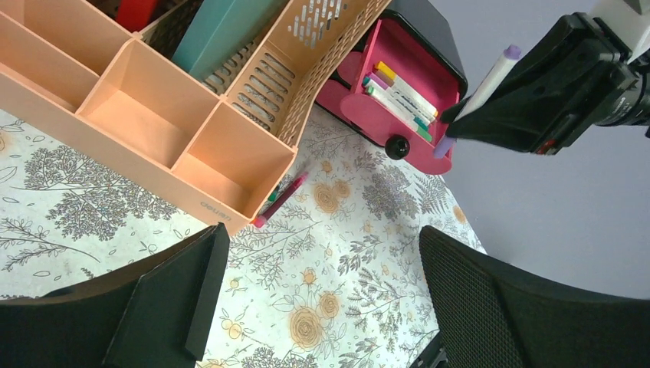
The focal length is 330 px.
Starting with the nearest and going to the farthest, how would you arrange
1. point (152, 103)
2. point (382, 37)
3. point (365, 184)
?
point (152, 103) < point (382, 37) < point (365, 184)

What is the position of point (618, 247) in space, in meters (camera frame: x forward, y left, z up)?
(0.608, -0.546, -0.111)

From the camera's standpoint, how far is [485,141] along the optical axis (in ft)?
1.00

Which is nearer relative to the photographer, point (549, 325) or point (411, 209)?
point (549, 325)

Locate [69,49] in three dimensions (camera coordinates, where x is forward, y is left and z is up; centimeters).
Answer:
(27.5, 21.7, 11.7)

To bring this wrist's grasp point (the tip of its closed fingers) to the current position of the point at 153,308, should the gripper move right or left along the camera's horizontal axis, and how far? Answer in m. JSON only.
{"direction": "left", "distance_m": 0.043}

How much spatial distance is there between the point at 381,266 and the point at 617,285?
51.2 cm

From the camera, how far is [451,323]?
0.359 ft

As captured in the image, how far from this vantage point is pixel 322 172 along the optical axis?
47.1 cm

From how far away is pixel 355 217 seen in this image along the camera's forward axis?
0.47m

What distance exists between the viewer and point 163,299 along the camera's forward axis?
0.09 metres

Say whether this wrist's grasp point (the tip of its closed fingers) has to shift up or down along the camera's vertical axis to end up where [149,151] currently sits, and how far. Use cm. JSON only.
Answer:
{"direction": "up", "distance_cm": 5.1}

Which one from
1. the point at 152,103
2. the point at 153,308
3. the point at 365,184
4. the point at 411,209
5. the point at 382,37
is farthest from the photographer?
the point at 411,209

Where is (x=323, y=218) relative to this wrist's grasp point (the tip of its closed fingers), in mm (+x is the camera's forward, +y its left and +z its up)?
(277, 2, -22)

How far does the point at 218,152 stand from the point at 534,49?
0.30m

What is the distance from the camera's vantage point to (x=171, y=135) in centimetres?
31.2

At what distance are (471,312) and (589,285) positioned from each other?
750mm

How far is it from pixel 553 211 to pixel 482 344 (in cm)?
71.0

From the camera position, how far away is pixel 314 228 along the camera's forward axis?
41.0cm

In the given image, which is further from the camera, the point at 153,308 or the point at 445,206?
the point at 445,206

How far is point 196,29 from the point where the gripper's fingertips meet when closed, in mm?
206

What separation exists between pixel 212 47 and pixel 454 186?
2.110 feet

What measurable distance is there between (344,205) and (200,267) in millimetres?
359

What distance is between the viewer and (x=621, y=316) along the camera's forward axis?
4.7 cm

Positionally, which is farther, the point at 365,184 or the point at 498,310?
the point at 365,184

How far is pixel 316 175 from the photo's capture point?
0.46 metres

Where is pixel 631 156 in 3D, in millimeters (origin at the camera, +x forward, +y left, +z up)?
(575, -538, 56)
